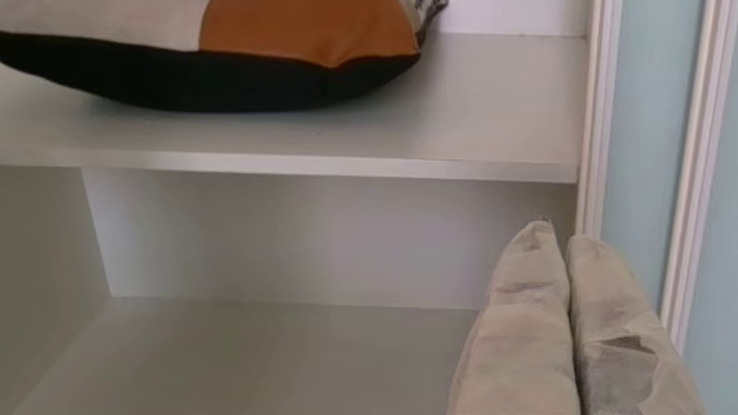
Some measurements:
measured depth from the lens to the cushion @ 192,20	73.0 centimetres.
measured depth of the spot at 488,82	86.9 centimetres.
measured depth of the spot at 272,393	109.0 centimetres.
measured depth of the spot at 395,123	76.9 centimetres.
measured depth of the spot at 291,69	71.4 centimetres.
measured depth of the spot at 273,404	107.0 centimetres.
